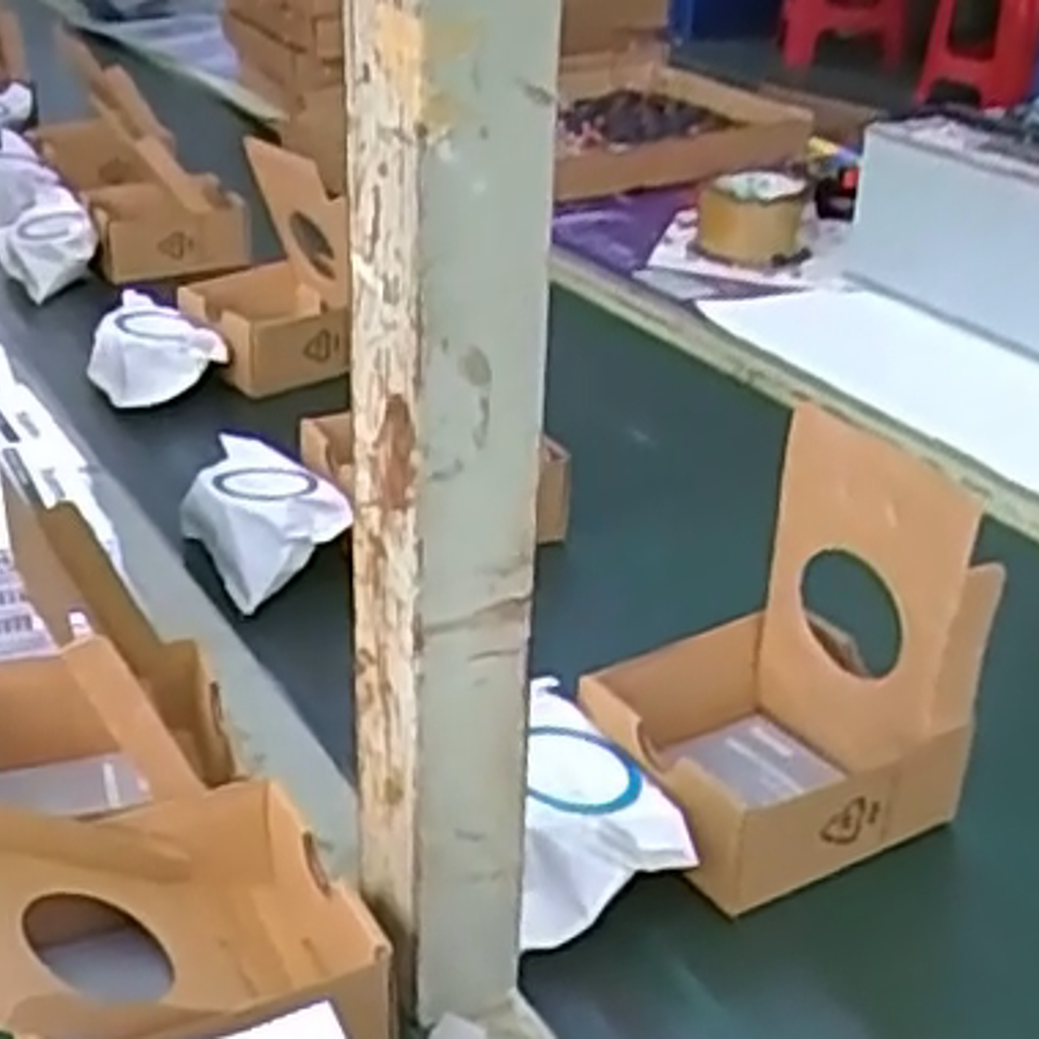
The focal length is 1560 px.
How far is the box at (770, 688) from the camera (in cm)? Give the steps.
Opposite edges: (979, 507), (688, 879)
Actual span: about 18.0 cm
Span in pixels = sqrt((979 - 688)^2 + (879 - 507)^2) = 472 px
Depth = focal length * actual span / span in pixels = 1560 * 18.0 / 472 = 59.5 cm
